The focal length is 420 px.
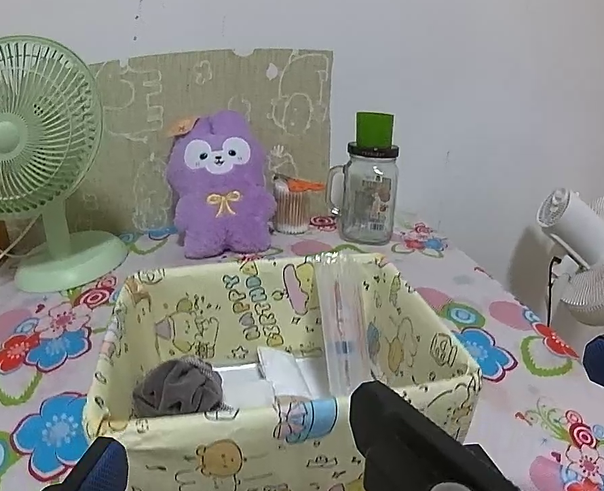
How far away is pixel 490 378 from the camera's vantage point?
1.073 feet

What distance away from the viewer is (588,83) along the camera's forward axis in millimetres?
734

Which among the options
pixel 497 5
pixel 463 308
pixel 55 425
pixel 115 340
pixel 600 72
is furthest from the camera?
pixel 600 72

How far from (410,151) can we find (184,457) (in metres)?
0.663

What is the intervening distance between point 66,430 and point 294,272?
21.5cm

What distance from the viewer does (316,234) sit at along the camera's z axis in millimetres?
631

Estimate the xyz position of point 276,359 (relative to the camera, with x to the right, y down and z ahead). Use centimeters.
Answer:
(-1.9, 8.3, 29.7)

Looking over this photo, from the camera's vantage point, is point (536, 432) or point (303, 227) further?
point (303, 227)

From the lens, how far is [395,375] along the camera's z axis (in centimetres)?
27.5

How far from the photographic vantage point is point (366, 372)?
27.5cm

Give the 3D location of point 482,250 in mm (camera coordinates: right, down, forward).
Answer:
(380, 0, 829)

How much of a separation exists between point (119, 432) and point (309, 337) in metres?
0.193

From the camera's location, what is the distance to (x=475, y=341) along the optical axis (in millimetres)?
380

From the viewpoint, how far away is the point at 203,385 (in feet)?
0.775

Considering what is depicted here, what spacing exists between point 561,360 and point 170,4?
0.685 meters

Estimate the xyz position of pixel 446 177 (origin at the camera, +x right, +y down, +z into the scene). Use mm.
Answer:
(268, -135, 749)

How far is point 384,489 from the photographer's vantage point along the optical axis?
68 millimetres

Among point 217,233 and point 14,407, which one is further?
point 217,233

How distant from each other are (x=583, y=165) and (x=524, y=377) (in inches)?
29.01

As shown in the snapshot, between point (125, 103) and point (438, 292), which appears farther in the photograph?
point (125, 103)

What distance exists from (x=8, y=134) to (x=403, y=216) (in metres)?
0.610

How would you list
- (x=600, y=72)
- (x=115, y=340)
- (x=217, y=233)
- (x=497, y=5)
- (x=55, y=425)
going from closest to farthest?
(x=115, y=340) → (x=55, y=425) → (x=217, y=233) → (x=497, y=5) → (x=600, y=72)

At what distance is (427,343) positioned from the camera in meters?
0.237
